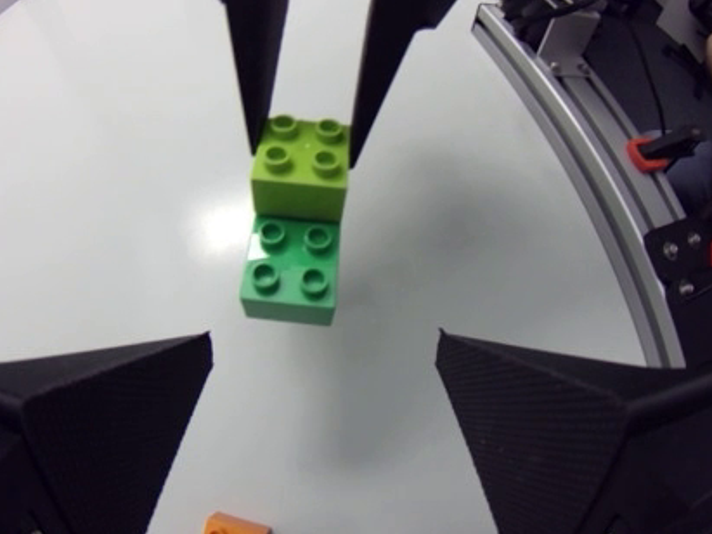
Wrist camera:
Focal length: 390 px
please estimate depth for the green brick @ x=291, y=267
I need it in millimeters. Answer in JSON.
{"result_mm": 129}
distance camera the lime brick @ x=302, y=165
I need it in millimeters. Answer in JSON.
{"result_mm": 124}
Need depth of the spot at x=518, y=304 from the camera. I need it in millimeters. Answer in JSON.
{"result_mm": 241}
